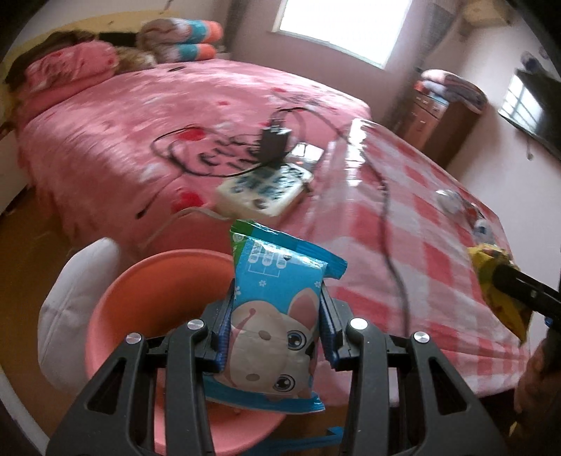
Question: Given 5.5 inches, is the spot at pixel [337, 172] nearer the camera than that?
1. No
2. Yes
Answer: 1

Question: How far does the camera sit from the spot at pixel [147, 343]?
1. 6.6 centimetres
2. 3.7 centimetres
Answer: 1

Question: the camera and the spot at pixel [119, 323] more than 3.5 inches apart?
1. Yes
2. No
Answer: 1

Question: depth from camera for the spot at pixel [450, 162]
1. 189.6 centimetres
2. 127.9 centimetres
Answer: 2

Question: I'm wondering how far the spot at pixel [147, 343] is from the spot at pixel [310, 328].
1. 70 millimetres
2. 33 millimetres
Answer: 1

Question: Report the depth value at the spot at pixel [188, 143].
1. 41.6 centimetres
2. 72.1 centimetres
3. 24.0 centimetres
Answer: 1

